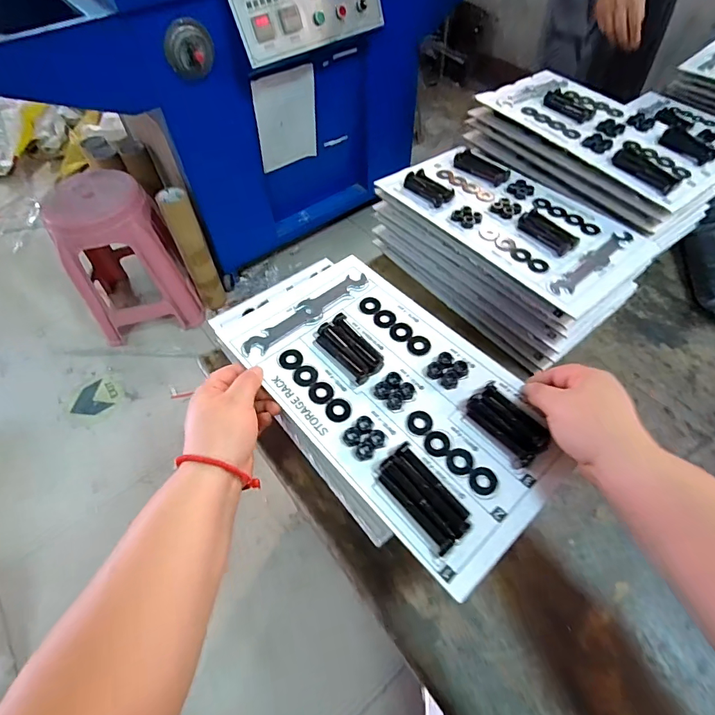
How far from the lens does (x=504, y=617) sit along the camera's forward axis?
394mm

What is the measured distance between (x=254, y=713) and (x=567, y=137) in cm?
124.2

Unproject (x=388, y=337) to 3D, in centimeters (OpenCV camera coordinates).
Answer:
(3.3, -2.2, 45.2)

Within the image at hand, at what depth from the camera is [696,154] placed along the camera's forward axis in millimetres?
584

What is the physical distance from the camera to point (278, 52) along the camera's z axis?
1.160 m

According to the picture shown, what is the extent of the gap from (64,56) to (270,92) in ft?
1.735

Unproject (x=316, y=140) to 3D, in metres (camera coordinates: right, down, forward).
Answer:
(-0.147, -0.782, 1.517)

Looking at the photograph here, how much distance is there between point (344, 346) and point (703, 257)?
57.4cm

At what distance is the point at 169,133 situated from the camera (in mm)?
1179

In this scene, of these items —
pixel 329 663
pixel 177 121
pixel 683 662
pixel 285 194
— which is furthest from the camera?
pixel 285 194

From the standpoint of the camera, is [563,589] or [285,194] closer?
[563,589]

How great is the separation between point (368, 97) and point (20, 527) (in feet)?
5.943

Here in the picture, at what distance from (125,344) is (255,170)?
0.778m

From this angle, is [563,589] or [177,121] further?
[177,121]

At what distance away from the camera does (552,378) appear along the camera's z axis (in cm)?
39.4

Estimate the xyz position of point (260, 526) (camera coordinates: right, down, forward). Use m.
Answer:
(-0.246, 0.430, 1.069)

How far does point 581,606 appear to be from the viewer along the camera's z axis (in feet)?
1.310

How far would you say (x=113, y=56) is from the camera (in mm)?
1000

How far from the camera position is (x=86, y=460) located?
127.5 centimetres

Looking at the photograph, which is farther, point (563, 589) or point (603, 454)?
point (563, 589)

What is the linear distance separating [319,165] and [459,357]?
4.581 feet

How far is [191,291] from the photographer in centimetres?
152.2

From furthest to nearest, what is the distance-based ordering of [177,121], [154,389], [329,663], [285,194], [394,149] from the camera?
[394,149], [285,194], [154,389], [177,121], [329,663]
